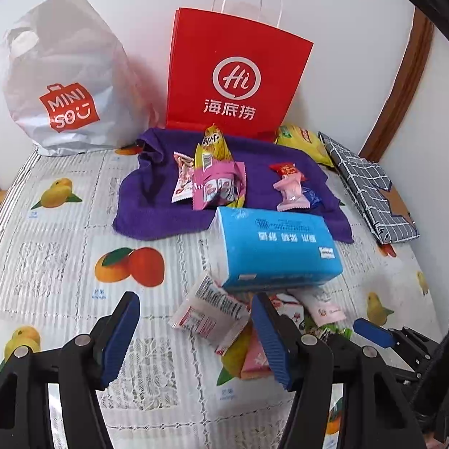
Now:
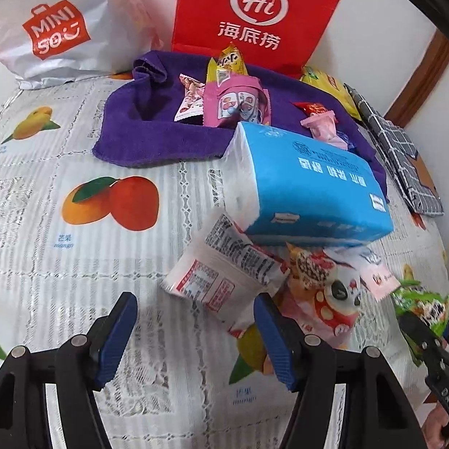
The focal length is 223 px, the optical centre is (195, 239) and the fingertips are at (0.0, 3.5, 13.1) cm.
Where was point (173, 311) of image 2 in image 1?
[177, 339]
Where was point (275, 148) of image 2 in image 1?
[242, 227]
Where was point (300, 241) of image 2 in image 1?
[264, 288]
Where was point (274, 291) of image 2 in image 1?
[245, 323]
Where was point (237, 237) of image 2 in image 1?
[217, 290]
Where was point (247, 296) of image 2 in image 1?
[226, 328]
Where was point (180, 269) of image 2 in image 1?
[180, 312]
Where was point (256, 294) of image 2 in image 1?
[232, 326]
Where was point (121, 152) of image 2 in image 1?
[134, 229]
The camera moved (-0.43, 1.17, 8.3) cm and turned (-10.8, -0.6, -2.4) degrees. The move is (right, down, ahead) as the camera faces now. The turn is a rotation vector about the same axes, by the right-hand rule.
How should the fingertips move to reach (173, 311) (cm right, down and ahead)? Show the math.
In image 1: (177, 339)
Lens distortion: too large to triangulate
Estimated depth ≈ 14.5 cm
Right of the camera ≈ -1.5 cm
Down from the camera ≈ 4.9 cm
From the fingertips = (right, down, depth) - fingertips = (-1.5, 4.9, 14.5) - (0.0, 3.5, 13.1) = (-1.5, 1.4, 1.4) cm
Would the fingertips close on that exact spot? maybe
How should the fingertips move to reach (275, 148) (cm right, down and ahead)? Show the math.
In image 1: (242, 227)
Lens distortion: too large to triangulate
Estimated depth ≈ 14.1 cm
Right of the camera ≈ 5.7 cm
Down from the camera ≈ -6.4 cm
From the fingertips = (right, down, depth) - fingertips = (5.7, -6.4, 14.1) - (0.0, 3.5, 13.1) = (5.7, -9.9, 1.0) cm
Would the fingertips close on that exact spot? no
